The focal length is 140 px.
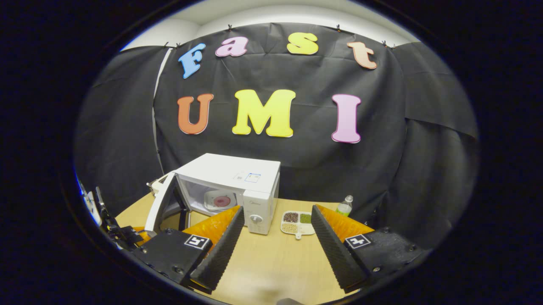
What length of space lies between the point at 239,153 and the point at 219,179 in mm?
403

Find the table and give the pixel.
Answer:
(271, 267)

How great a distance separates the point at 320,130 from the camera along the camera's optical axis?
0.71 metres

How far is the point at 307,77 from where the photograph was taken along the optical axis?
642 mm

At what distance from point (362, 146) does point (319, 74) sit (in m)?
0.54

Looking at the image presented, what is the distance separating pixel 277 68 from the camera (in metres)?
0.65

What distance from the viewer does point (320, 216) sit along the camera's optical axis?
113mm

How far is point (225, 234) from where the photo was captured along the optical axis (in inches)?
3.29

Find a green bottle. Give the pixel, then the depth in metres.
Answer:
[345, 206], 0.431 metres

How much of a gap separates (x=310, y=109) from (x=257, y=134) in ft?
1.14

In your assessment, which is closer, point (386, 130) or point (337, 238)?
point (337, 238)

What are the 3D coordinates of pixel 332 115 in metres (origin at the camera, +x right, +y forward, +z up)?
(0.325, 0.673, 0.252)

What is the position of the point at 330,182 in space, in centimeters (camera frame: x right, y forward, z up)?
(35.5, 78.7, -19.0)

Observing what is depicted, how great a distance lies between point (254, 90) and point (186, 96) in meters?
0.55

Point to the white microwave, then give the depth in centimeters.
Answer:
[231,174], 50.6 centimeters

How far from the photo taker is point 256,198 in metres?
0.39

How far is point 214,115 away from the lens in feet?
2.57

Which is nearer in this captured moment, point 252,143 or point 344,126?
point 344,126

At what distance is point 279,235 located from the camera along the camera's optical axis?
1.552ft

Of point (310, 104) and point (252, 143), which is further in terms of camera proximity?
point (252, 143)
